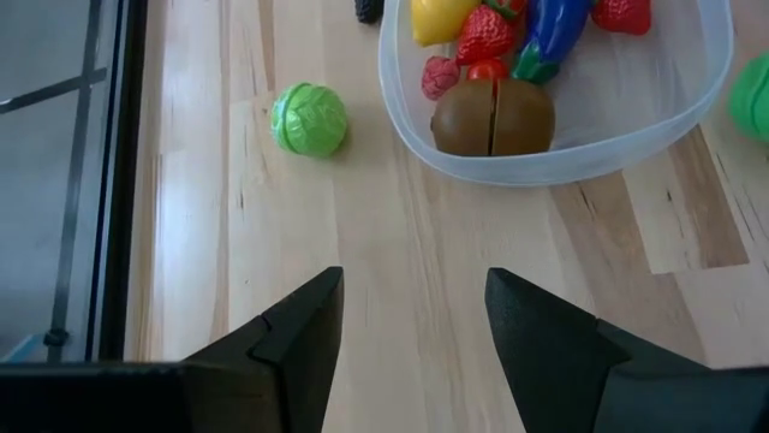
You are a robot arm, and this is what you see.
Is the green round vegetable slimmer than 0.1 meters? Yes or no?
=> yes
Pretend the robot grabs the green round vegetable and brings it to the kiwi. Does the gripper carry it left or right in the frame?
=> right
